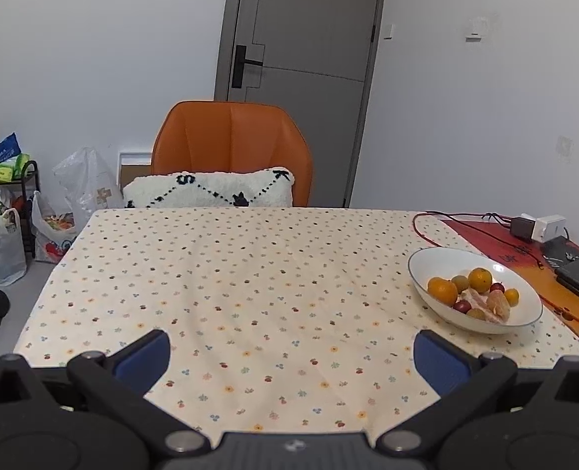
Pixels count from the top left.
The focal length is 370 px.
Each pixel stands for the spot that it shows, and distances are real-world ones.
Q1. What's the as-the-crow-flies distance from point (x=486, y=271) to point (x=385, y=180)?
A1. ~1.50 meters.

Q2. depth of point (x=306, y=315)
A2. ~0.42 meters.

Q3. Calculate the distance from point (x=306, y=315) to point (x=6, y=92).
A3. ~2.09 meters.

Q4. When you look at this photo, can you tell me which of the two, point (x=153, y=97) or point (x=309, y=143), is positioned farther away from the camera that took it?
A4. Point (x=309, y=143).

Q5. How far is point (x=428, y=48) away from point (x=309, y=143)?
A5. ~0.89 meters.

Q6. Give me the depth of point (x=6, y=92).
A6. ~1.48 meters.

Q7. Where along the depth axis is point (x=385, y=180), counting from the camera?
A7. ~1.93 meters.

